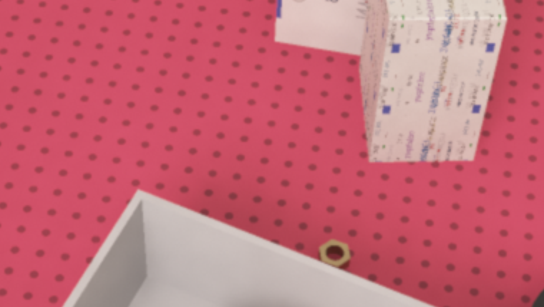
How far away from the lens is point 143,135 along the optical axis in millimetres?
861

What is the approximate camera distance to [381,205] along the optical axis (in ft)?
2.739

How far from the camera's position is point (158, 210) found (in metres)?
0.741

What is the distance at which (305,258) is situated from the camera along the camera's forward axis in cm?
72.0

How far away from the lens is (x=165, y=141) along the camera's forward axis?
33.81 inches

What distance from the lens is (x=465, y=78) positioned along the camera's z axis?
2.616 ft
